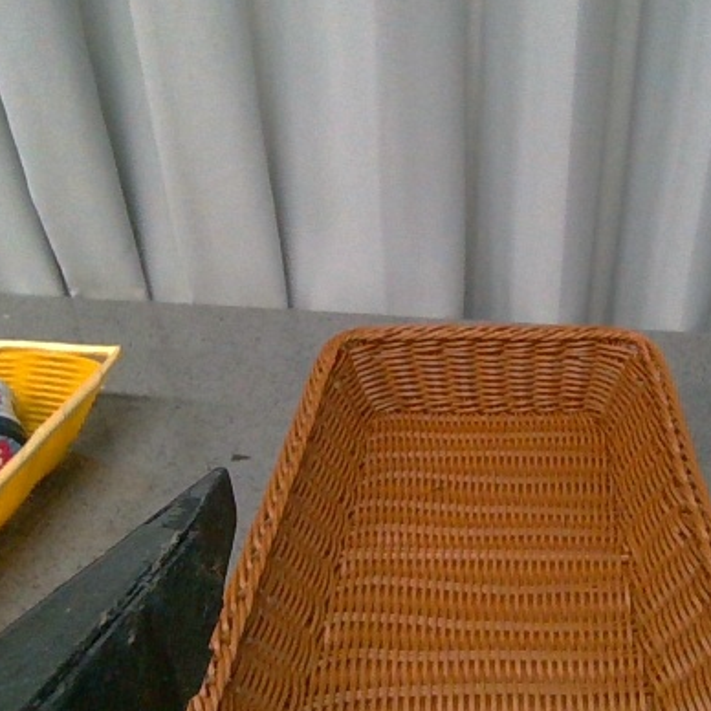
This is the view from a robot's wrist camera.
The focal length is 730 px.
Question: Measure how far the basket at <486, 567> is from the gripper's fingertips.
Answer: 35.3 cm

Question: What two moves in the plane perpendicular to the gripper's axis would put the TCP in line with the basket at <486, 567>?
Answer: 0.6 cm to the right, 27.1 cm down

